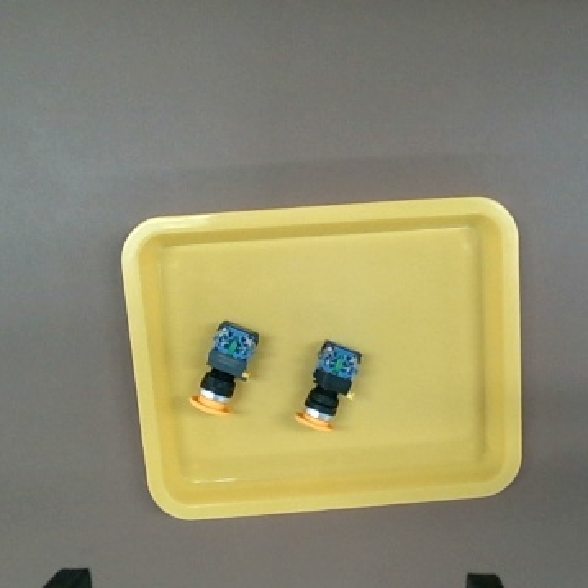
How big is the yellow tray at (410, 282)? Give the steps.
Physical span ≈ 33.3 cm
Edges: (134, 371), (518, 344)
Apparent span = √((518 − 134)² + (371 − 344)²) = 385 px
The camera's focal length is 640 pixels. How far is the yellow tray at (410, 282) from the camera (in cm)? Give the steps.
Depth = focal length × physical span / apparent span = 640 × 33.3 / 385 = 55.4 cm
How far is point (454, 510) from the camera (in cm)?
59.8
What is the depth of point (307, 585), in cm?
60.5
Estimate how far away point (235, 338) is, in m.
0.538
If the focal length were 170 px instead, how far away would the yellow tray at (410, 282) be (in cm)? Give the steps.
Depth = focal length × physical span / apparent span = 170 × 33.3 / 385 = 14.7 cm
